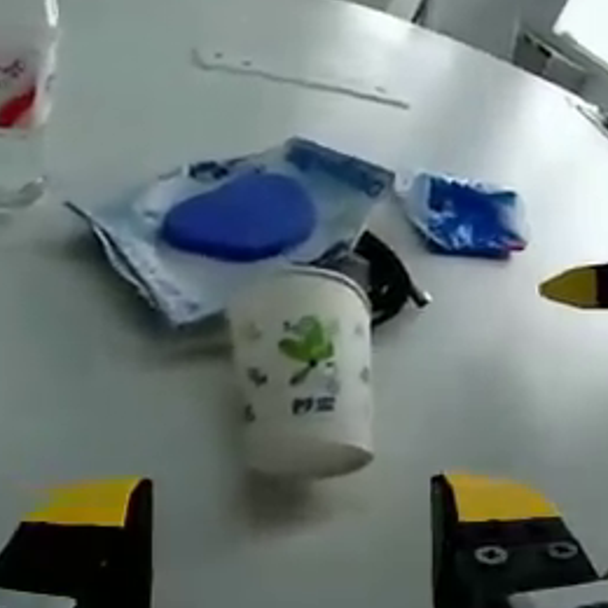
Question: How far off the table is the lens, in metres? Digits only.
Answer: 0.202

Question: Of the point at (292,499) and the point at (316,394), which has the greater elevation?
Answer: point at (316,394)

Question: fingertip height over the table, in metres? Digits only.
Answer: 0.087

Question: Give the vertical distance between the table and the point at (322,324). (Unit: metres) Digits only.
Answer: 0.058

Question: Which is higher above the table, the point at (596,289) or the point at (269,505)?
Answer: point at (596,289)

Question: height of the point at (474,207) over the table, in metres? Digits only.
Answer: 0.015

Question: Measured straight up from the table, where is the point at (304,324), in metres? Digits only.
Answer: 0.057

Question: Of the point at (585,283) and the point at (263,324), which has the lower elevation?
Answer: point at (263,324)

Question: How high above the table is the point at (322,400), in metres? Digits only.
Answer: 0.052

